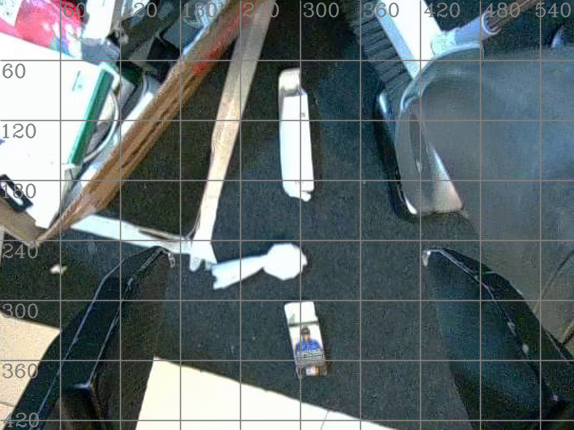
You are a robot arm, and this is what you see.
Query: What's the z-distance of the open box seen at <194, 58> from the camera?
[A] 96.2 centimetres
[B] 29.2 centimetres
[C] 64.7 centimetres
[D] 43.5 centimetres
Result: D
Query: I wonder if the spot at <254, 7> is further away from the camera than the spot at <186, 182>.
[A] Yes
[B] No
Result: B
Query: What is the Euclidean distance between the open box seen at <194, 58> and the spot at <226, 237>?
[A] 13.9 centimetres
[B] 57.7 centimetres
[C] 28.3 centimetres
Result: C
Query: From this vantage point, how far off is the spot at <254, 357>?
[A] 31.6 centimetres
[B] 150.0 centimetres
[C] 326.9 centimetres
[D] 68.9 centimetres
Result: D
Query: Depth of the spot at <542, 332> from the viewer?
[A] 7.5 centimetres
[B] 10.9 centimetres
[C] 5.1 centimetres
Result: A
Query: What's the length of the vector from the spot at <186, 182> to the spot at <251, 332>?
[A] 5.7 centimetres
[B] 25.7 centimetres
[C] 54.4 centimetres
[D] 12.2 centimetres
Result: B
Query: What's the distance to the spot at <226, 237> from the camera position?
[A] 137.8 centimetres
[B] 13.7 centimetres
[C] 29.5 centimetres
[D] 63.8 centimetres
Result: D
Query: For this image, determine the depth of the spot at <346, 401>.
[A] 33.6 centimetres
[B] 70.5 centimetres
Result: B
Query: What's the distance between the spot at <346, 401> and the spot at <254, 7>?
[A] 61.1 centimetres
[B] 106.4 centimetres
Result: A
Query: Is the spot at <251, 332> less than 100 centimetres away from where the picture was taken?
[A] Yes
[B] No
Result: A
